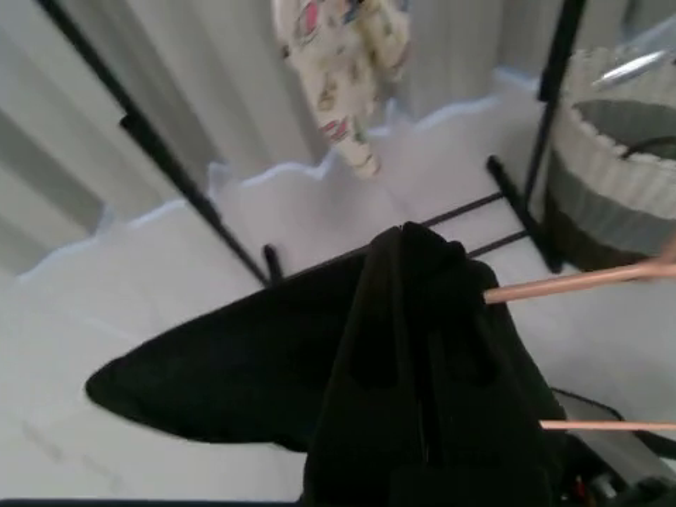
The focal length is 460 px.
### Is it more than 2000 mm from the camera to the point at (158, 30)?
No.

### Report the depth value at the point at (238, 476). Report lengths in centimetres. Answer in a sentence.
The estimated depth of the point at (238, 476) from the camera is 108.6 cm.

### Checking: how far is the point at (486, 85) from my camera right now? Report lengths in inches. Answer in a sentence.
The point at (486, 85) is at a depth of 55.7 in.

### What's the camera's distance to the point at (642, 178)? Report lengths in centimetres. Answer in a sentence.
The estimated depth of the point at (642, 178) from the camera is 81.2 cm.

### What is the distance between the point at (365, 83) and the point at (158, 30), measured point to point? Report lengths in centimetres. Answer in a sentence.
From the point at (365, 83) to the point at (158, 30) it is 61.1 cm.

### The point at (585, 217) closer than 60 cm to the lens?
No.

